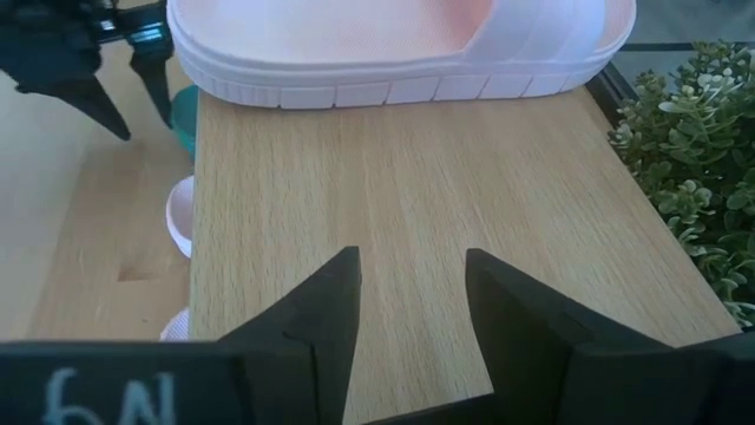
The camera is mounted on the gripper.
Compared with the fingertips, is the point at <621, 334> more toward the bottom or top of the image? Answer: The point at <621, 334> is nearer the bottom of the image than the fingertips.
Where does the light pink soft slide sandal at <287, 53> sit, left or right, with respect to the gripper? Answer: Pretty sure it's left.
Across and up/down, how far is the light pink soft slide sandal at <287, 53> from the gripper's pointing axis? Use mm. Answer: It's 48 mm to the left and 62 mm up.
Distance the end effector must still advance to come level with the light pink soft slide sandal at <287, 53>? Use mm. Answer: Still 82 mm.
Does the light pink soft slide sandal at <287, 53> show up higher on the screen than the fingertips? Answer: Yes.
